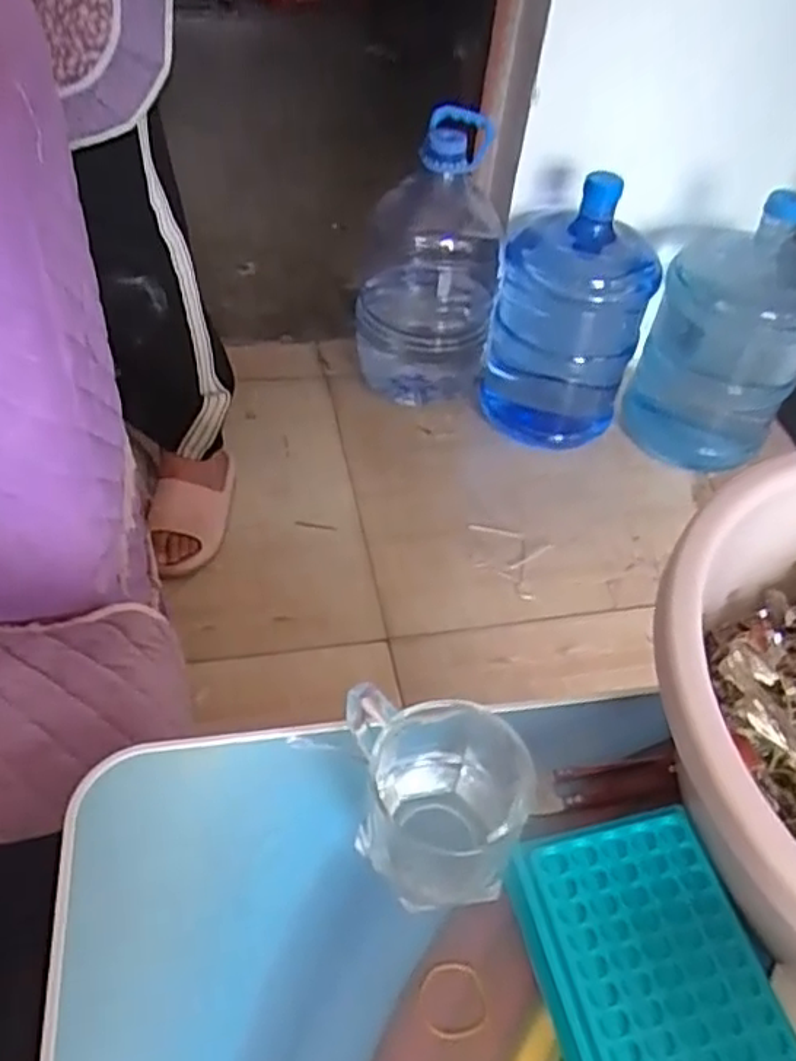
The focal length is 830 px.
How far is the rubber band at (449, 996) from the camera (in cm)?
37.9
